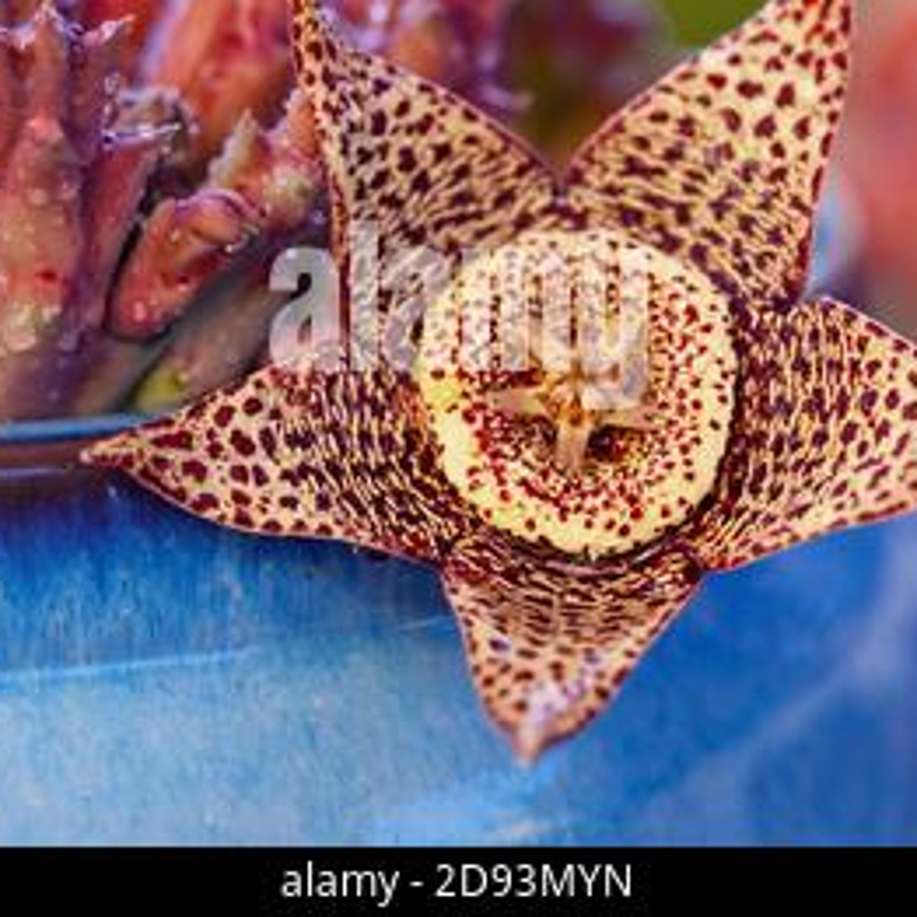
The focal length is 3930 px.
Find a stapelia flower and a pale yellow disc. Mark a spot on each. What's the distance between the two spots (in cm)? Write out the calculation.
Stapelia flower: pixel (586, 439), depth ≈ 26.3 cm
Pale yellow disc: pixel (575, 383), depth ≈ 26.3 cm
Gap in the image plane ≈ 0.4 cm
Depth gap = 26.3 - 26.3 = 0.0 cm
Straight-line distance = sqrt(gap in the image plane^2 + depth gap^2) = sqrt(0.4^2 + 0.0^2) = 0.4 cm
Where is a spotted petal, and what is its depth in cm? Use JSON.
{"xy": [736, 141], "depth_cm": 27.2}
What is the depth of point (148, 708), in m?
0.260
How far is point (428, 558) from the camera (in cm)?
25.8
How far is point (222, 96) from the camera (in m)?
0.285
